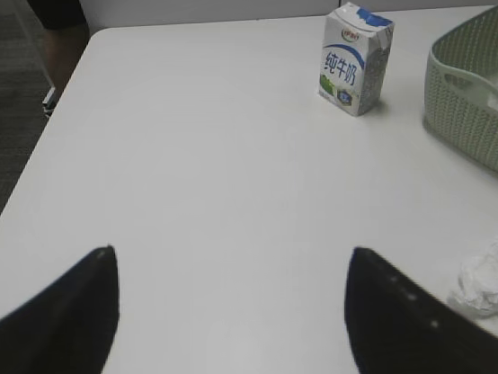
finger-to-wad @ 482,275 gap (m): 0.32
